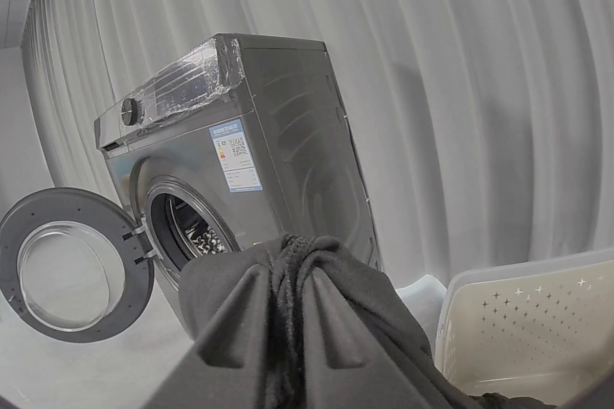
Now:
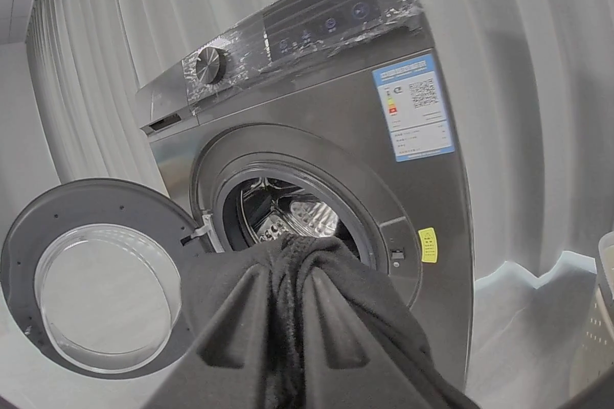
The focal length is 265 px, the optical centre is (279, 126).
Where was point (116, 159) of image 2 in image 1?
[99, 163]
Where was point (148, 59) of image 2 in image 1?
[121, 77]
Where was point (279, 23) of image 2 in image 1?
[161, 88]
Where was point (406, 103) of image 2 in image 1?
[229, 152]
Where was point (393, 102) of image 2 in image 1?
[222, 151]
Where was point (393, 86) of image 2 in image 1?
[221, 140]
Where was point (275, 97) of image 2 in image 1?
[164, 139]
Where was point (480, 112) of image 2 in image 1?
[386, 139]
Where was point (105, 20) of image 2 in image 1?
[87, 38]
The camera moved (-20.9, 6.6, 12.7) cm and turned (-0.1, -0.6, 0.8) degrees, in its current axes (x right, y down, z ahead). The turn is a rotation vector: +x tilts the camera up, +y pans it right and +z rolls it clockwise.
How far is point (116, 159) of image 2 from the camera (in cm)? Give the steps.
Same point in image 1: (99, 163)
Lens distortion: too large to triangulate
Depth ≈ 165.2 cm
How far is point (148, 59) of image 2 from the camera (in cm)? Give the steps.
Same point in image 1: (121, 77)
Lens distortion: too large to triangulate
Depth ≈ 116.5 cm
